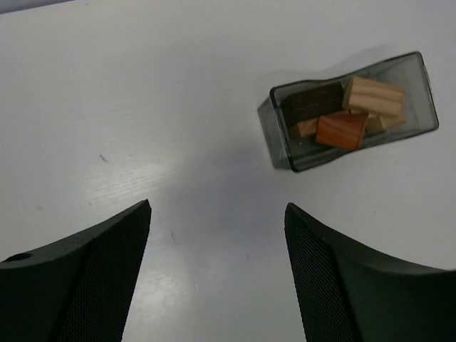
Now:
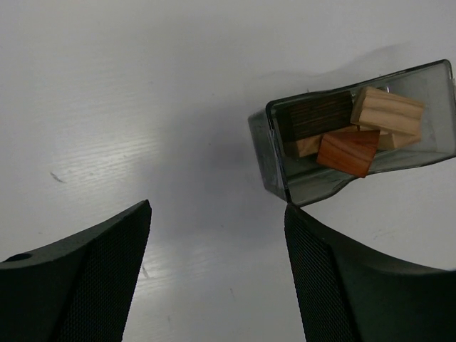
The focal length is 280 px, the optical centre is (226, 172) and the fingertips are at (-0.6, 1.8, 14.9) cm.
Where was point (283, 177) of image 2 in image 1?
[287, 148]
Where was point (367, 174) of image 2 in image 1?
[358, 148]
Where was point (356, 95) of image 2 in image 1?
[346, 84]
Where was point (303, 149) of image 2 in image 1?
[304, 129]
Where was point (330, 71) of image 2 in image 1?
[324, 68]
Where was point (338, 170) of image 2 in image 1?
[334, 147]
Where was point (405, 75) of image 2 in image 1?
[387, 67]
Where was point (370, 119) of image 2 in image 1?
[358, 102]
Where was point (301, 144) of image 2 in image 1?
[302, 126]
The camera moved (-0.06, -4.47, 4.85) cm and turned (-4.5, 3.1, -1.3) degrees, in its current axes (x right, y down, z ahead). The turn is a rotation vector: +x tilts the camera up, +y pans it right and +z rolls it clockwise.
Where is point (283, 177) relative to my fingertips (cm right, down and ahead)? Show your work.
Same point in image 1: (287, 148)
Lens distortion: small
Corrected for the turn = (287, 148) rotated by (4.5, -3.1, 1.3) degrees = (273, 127)
Parallax in y = 127 - 177 = -50 px
Pixels from centre = 127 - 172 = -45 px
Depth = (focal length · move down - pixels from centre · move ahead) / parallax = (280 · (-4.47) - (-45) · 4.85) / (-50) = (-1251.6 - (-218.25)) / (-50) = -1033.35 / (-50) = 20.7 cm
Right of the camera = (x - centre x) · depth / focal length = (283 - 226) · 20.7 / 280 = 4.2 cm
Down from the camera = (y - centre y) · depth / focal length = (177 - 172) · 20.7 / 280 = 0.4 cm
From the fingertips = (right, down, depth) - fingertips = (4.2, 0.4, 20.7) - (-0.6, 1.8, 14.9) = (4.8, -1.4, 5.8) cm
Between the fingers? no
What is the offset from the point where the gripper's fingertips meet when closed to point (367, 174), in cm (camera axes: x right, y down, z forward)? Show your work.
Same point in image 1: (358, 148)
Lens distortion: small
Corrected for the turn = (358, 148) rotated by (4.5, -3.1, 1.3) degrees = (342, 129)
Parallax in y = 129 - 174 = -45 px
Pixels from centre = 129 - 172 = -43 px
Depth = (focal length · move down - pixels from centre · move ahead) / parallax = (280 · (-4.47) - (-43) · 4.85) / (-45) = (-1251.6 - (-208.55)) / (-45) = -1043.05 / (-45) = 23.2 cm
Right of the camera = (x - centre x) · depth / focal length = (367 - 226) · 23.2 / 280 = 11.7 cm
Down from the camera = (y - centre y) · depth / focal length = (174 - 172) · 23.2 / 280 = 0.2 cm
From the fingertips = (right, down, depth) - fingertips = (11.7, 0.2, 23.2) - (-0.6, 1.8, 14.9) = (12.3, -1.6, 8.3) cm
Between the fingers? no
